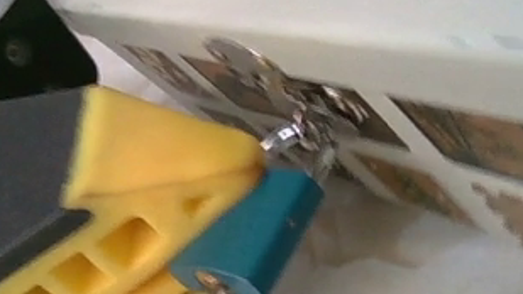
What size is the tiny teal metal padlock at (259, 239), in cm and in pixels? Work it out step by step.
True size ≈ 2.5 cm
Edge pixels: (218, 278), (317, 186)
Size in the image = √((317 - 218)² + (278 - 186)²) = 135 px
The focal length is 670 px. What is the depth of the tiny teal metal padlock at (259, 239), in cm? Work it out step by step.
Distance from the camera = focal length × true size / size in the image = 670 × 2.5 / 135 = 12.4 cm
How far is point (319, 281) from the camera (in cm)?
20.2
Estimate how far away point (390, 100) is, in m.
0.108
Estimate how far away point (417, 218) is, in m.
0.184
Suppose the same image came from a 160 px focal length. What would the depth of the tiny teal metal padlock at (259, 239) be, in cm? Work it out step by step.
Distance from the camera = focal length × true size / size in the image = 160 × 2.5 / 135 = 3.0 cm
